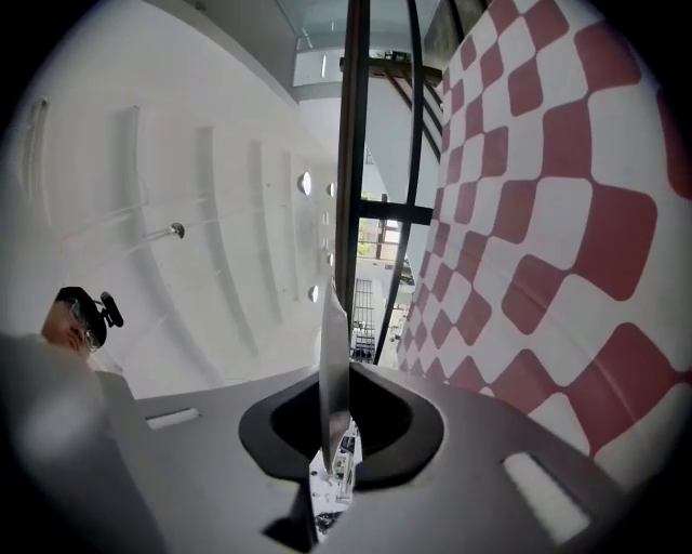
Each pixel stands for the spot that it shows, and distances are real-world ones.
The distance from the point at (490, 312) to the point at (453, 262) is 14.4 centimetres.
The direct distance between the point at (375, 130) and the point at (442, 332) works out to 205.8 centimetres.
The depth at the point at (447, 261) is 33.6 centimetres.
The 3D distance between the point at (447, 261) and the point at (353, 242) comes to 31.4 centimetres.
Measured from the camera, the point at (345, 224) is 52.5 centimetres away.
